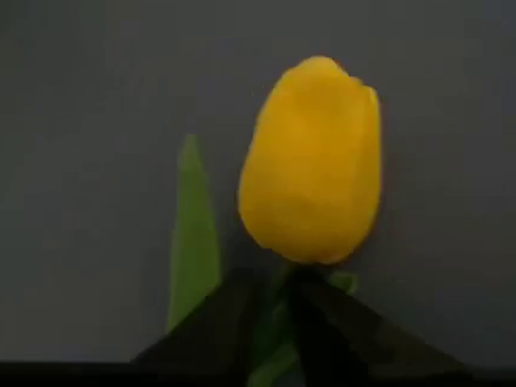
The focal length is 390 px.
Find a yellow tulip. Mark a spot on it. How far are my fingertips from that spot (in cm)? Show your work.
Where the fingertips would meet: at (275, 282), depth: about 10.9 cm
Yellow tulip: at (312, 161), depth: about 8.2 cm
Ahead = object depth - fingertip depth = 8.2 - 10.9 = -2.7 cm
Right of the fingertips: about 0.5 cm
Down from the fingertips: about -3.0 cm
Distance = sqrt(ahead^2 + right^2 + down^2) = sqrt((-2.7)^2 + 0.5^2 + (-3.0)^2) = 4.1 cm
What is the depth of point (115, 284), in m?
0.13
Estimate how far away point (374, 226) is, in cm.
10.4
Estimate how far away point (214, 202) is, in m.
0.12
